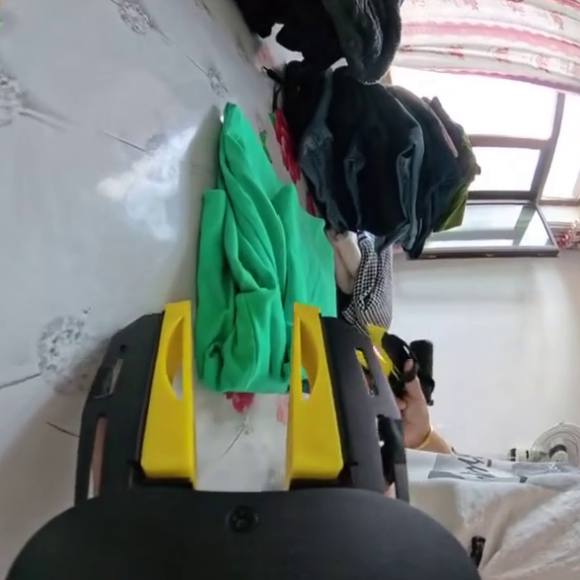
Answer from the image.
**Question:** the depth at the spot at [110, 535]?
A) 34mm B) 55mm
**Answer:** A) 34mm

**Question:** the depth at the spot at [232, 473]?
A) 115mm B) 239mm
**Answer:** B) 239mm

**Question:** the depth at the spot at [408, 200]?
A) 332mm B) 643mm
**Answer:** B) 643mm

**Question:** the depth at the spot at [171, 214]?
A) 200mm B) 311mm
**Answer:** A) 200mm

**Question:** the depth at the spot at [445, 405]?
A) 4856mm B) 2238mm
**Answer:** B) 2238mm

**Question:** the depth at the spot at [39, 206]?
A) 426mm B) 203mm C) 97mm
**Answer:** C) 97mm

